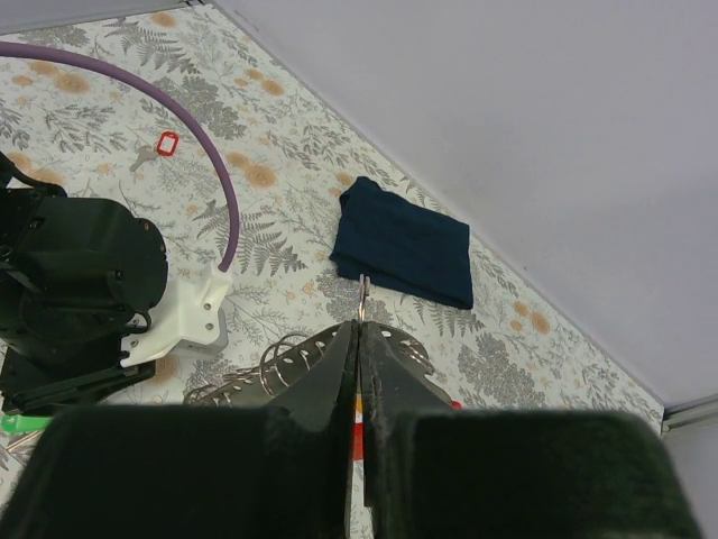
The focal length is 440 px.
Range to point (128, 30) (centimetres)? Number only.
69.6
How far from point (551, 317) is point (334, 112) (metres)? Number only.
0.526
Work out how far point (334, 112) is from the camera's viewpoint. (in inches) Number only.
31.5
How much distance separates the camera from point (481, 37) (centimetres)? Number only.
61.8
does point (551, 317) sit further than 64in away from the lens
nope
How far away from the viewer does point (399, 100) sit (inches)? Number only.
29.2
